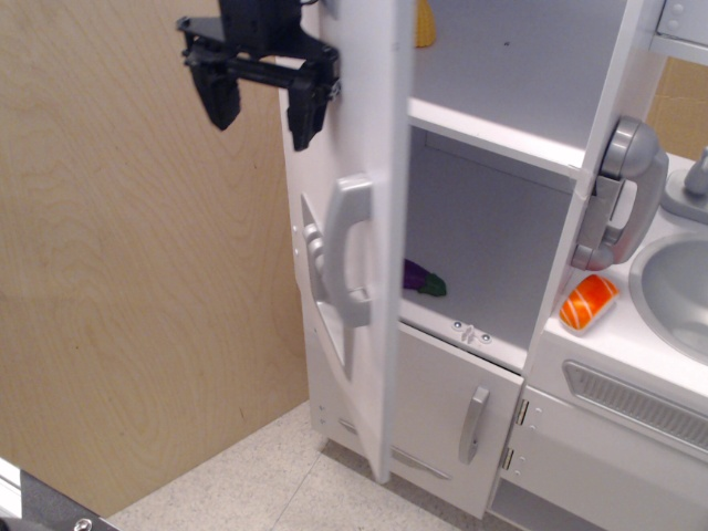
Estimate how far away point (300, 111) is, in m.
0.40
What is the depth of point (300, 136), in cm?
41.1
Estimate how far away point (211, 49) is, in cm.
40.6
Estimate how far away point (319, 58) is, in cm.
37.3
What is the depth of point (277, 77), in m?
0.40
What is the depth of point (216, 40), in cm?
38.8
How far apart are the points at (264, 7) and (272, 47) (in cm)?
2.5
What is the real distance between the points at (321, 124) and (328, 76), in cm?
4.7
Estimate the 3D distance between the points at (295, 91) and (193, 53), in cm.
7.2
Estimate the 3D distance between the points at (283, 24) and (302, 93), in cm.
4.1
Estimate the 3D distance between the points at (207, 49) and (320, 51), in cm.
7.4
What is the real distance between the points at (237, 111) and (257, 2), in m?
0.10
